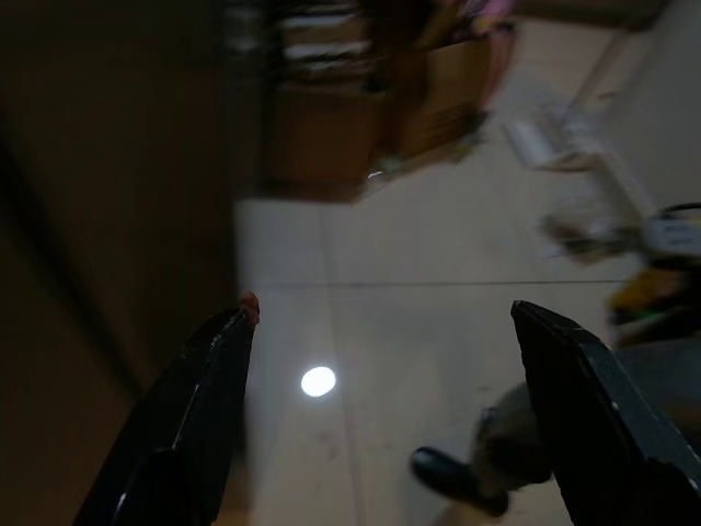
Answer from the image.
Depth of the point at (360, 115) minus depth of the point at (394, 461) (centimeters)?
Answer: 16.8 cm.
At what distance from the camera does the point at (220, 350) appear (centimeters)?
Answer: 8.6 cm.
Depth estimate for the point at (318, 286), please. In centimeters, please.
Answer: 97.8 cm.
